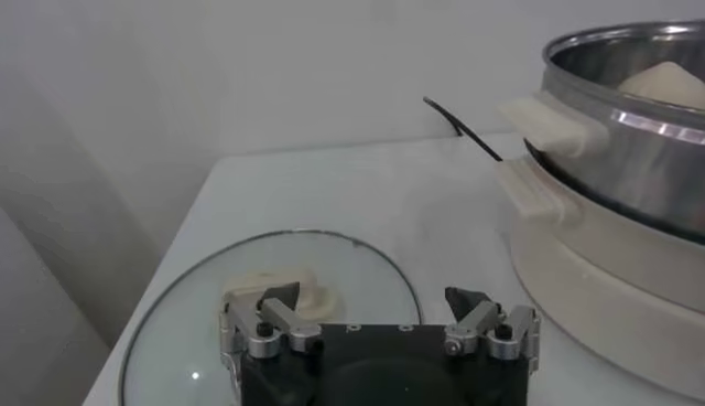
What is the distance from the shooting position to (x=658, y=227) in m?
0.23

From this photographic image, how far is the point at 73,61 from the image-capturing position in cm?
55.9

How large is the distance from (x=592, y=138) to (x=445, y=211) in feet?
0.89

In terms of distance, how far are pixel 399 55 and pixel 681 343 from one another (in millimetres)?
507

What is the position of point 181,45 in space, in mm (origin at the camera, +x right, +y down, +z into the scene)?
(-270, -247, 560)

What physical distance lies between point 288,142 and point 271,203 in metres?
0.17

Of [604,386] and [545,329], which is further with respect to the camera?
[545,329]

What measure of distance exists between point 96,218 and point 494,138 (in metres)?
0.79

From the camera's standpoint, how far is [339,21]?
0.56m

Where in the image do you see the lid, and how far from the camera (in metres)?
(342, 259), 0.431 metres

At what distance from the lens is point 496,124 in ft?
2.23

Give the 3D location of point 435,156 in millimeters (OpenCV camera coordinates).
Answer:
(141, -84, 631)

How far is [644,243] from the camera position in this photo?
0.24 m

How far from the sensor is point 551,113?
0.888 feet

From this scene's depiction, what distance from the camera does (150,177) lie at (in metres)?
0.68

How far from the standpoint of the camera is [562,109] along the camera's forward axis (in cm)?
26.8

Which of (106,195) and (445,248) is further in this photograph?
(106,195)

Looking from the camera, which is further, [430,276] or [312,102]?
[312,102]
